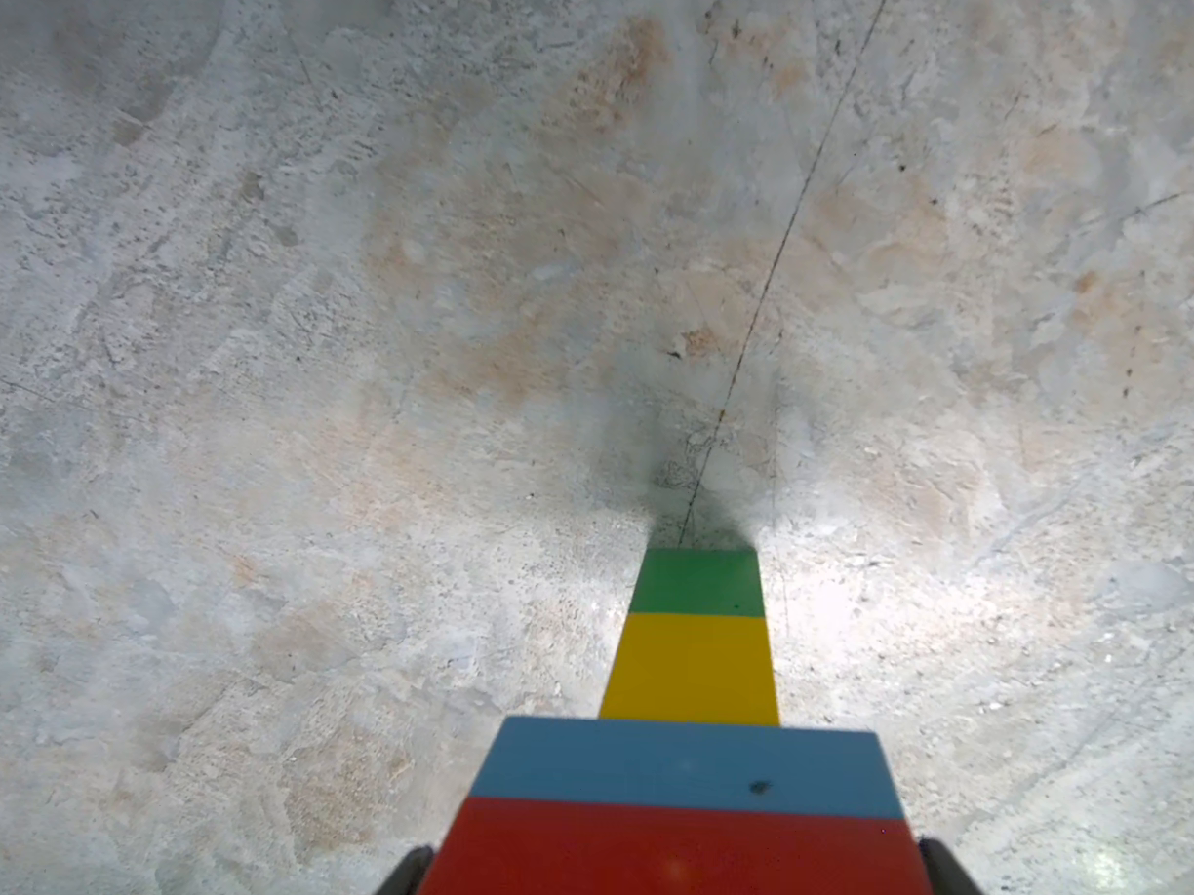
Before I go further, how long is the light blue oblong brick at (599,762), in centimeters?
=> 6.2 centimeters
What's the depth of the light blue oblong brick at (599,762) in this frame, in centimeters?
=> 10.1 centimeters
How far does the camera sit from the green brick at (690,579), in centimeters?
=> 16.6 centimeters
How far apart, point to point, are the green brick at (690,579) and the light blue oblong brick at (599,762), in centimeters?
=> 6.9 centimeters
